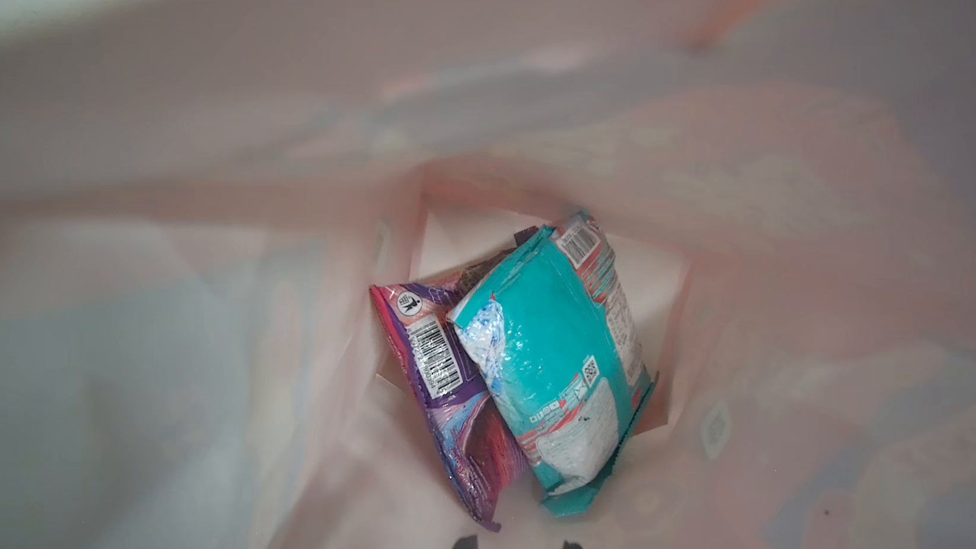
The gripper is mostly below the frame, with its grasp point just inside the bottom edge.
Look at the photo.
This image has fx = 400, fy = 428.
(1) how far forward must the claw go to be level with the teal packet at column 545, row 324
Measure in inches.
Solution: 5.3 in
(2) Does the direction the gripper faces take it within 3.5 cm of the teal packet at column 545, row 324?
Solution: yes
